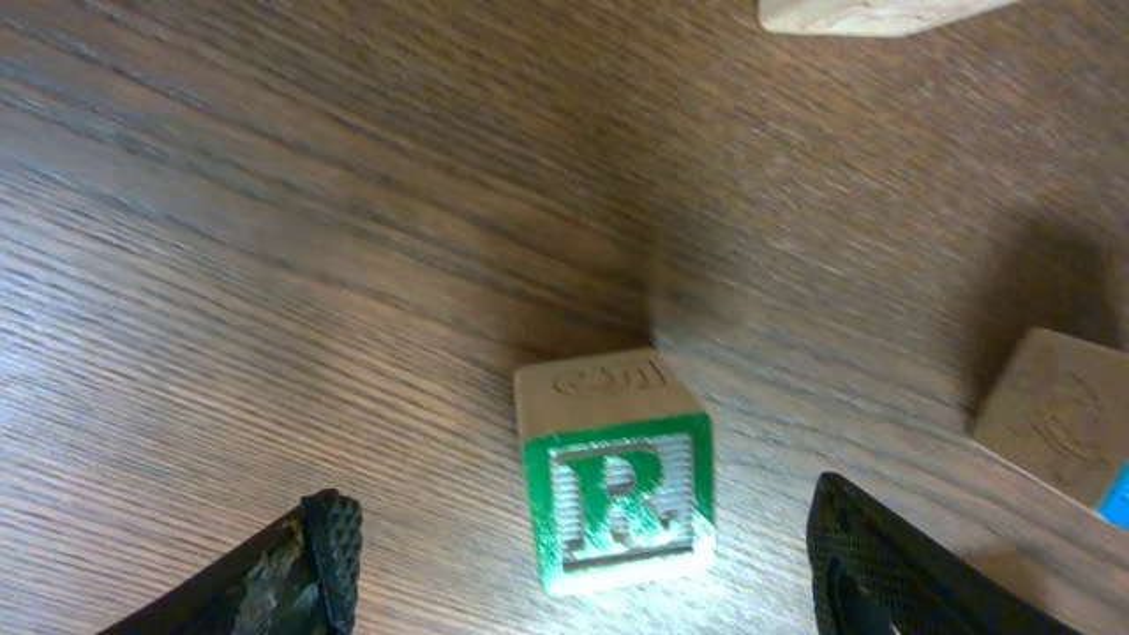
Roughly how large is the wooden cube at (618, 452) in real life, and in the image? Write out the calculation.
Physical size ≈ 4.2 cm
Edges: (605, 354), (636, 582)
Size in the image = √((636 − 605)² + (582 − 354)²) = 230 px
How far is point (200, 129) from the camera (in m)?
0.100
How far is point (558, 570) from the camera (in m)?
0.092
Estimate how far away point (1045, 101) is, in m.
0.118
